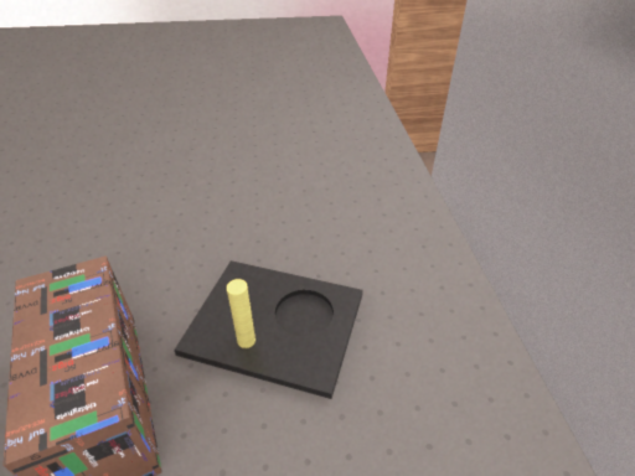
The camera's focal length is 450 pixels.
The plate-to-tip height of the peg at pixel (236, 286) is 2.5 inches.
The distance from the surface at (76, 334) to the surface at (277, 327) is 5.9 inches.
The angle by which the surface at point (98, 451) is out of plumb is 0°.
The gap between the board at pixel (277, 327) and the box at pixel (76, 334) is 1.0 inches.
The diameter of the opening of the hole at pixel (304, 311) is 2.0 inches.
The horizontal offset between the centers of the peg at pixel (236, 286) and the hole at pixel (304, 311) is 2.2 inches.
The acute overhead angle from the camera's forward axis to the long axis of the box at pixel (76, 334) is 24°.
